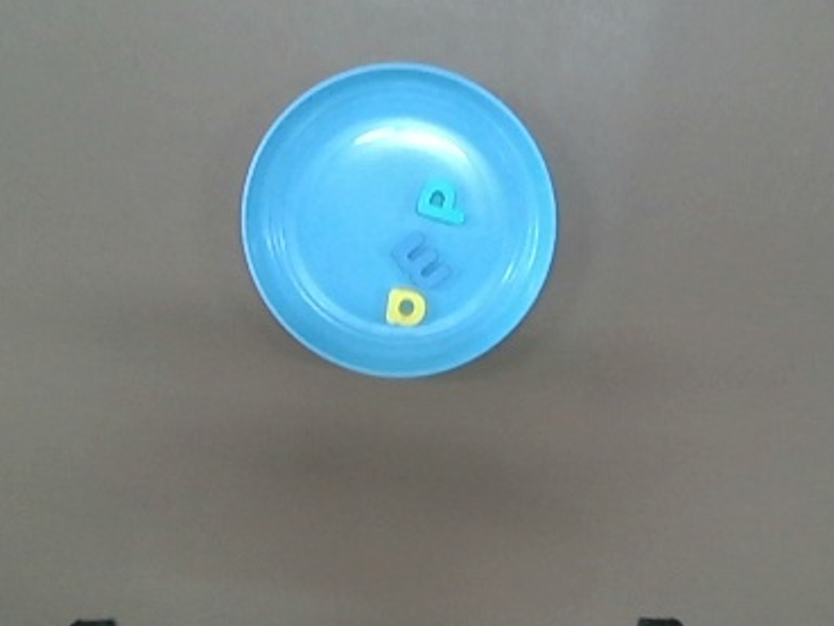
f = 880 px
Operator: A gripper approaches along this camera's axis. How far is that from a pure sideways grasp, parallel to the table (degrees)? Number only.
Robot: 79
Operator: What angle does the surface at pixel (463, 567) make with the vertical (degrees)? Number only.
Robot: 90
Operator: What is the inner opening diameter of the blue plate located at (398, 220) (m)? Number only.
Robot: 0.183
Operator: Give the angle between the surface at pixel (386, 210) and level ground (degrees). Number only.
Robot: 1
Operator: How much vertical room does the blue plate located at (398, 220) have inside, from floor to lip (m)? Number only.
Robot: 0.018
